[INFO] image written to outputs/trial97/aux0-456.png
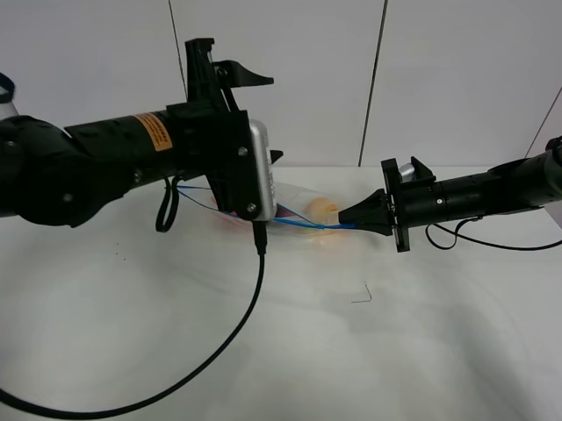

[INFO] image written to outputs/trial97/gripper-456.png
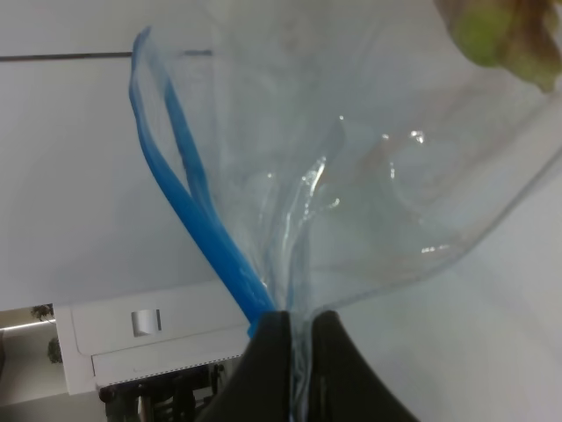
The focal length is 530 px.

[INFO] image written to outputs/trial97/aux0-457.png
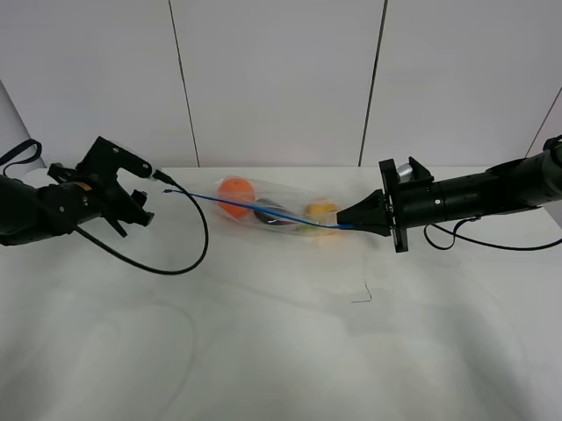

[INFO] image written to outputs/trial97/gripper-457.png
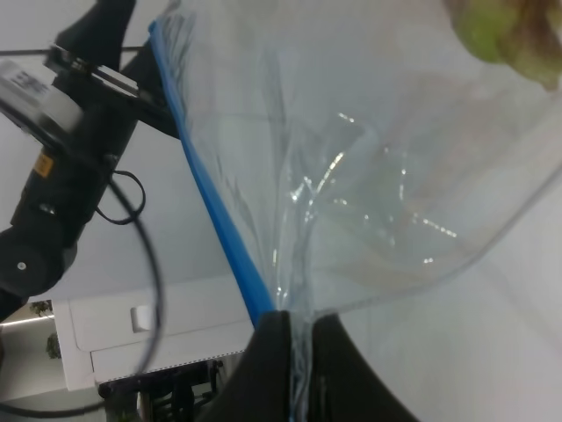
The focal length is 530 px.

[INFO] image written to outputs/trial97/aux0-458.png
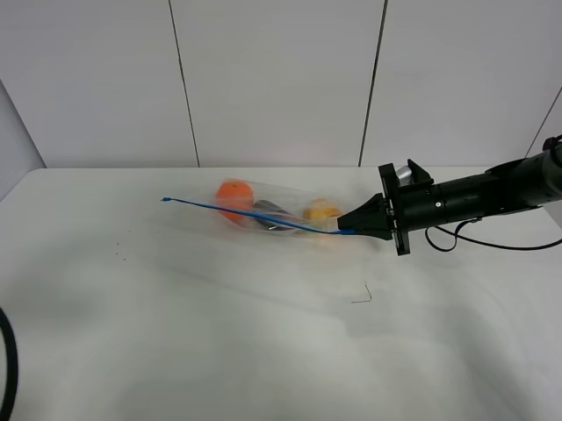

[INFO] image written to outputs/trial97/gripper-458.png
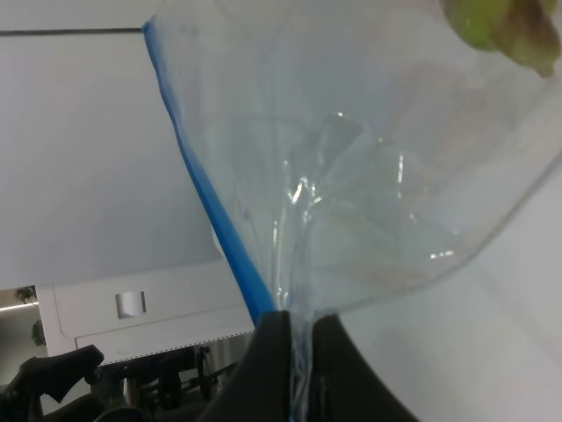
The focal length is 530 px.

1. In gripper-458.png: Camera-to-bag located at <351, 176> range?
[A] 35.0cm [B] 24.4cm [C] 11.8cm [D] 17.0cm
A
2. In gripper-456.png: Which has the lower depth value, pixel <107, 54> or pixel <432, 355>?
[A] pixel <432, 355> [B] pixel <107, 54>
A
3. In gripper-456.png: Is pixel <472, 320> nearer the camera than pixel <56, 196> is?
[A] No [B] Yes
B
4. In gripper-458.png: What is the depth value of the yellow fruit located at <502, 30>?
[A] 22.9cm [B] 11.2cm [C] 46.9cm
A
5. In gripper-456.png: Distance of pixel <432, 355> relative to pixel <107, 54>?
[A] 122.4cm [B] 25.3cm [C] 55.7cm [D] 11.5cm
C
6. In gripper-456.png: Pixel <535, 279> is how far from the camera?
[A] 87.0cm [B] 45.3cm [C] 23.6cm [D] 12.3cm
C
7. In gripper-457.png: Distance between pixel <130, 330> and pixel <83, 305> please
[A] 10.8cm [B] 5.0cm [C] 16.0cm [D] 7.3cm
C
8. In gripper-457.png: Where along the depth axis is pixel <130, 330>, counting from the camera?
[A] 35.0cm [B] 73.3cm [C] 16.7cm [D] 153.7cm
D
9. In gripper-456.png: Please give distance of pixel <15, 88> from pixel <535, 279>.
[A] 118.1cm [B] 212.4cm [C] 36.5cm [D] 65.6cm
D
